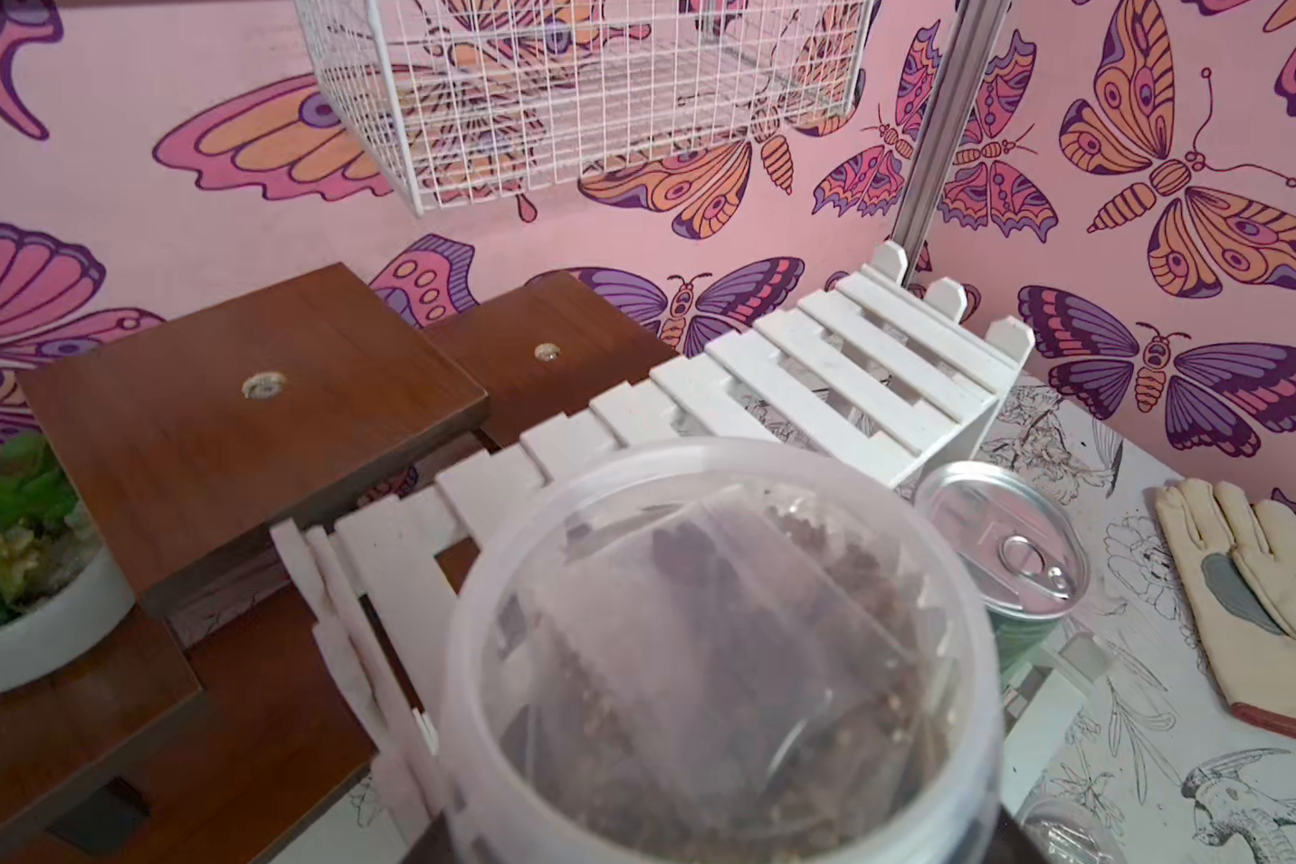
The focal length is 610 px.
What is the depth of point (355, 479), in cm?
26.5
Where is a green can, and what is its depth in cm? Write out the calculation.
Position in the image: (1002, 526)
Opposite edges: (966, 461), (1051, 629)
Apparent span = √((1051 - 966)² + (629 - 461)²) = 188 px
True span ≈ 7.5 cm
Distance = focal length × true span / apparent span = 610 × 7.5 / 188 = 24.3 cm
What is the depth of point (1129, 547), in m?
0.582
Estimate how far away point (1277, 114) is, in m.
0.543
